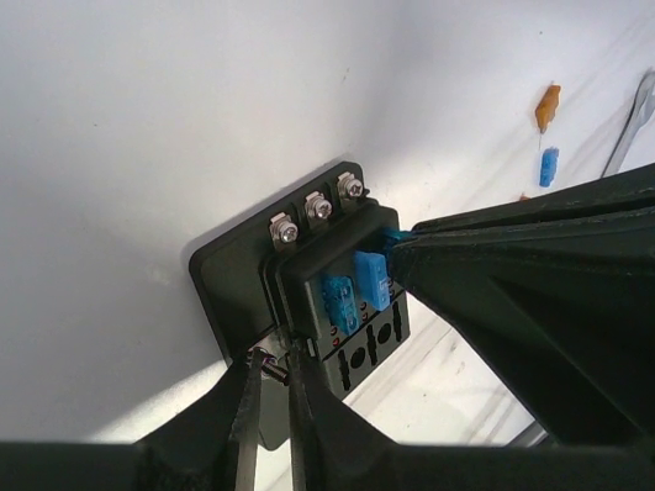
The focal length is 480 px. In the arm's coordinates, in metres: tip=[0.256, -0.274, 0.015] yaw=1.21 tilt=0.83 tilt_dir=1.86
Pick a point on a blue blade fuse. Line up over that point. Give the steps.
Blue blade fuse: pixel (549, 163)
Where the gripper would land: (239, 347)
Gap right in the image ≈ 0.221 m
Gap up in the image ≈ 0.036 m
Image right, in the arm's axes = (cos(yaw), sin(yaw)) = (cos(1.21), sin(1.21)) = (0.353, 0.936)
Image up, in the arm's axes = (-sin(yaw), cos(yaw)) = (-0.936, 0.353)
Move = gap right · image right + gap up · image up = 0.221 · (0.353, 0.936) + 0.036 · (-0.936, 0.353) = (0.044, 0.220) m
Goal = tip + move = (0.256, -0.274) + (0.044, 0.220) = (0.300, -0.054) m
Length of the move = √(0.044² + 0.220²) = 0.224 m
Lined up before the move (within 0.02 m)? 0.224 ≥ 0.02, so no
